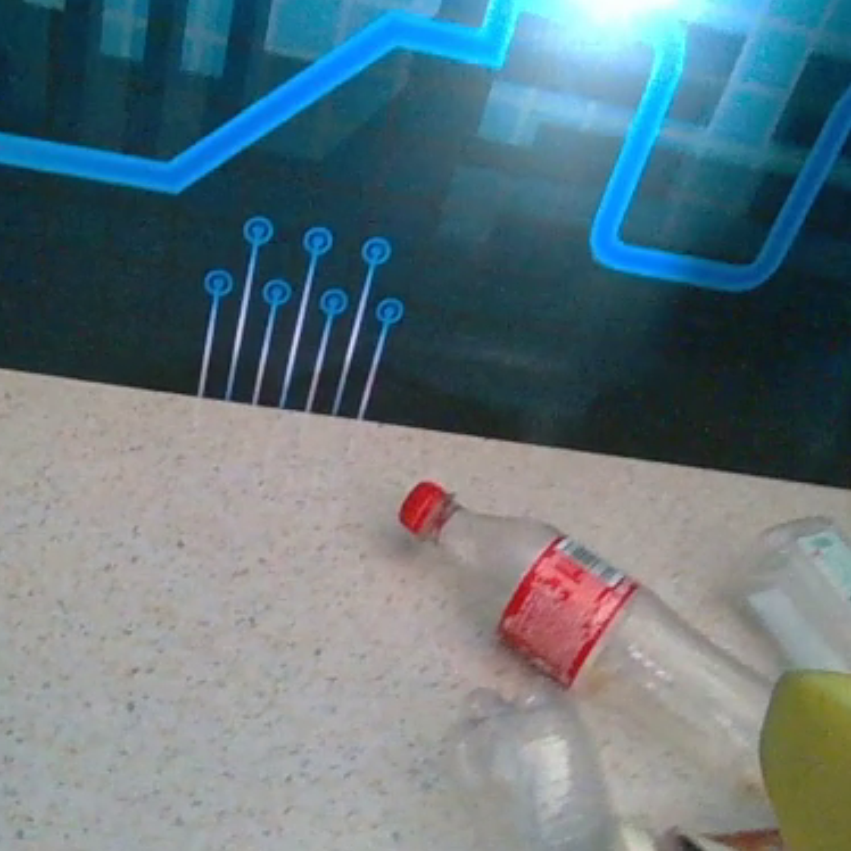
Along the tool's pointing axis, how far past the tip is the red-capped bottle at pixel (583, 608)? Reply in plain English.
26.3 centimetres more.
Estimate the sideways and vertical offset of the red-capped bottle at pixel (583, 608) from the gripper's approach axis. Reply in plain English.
It's 11.4 centimetres right and 21.1 centimetres down.
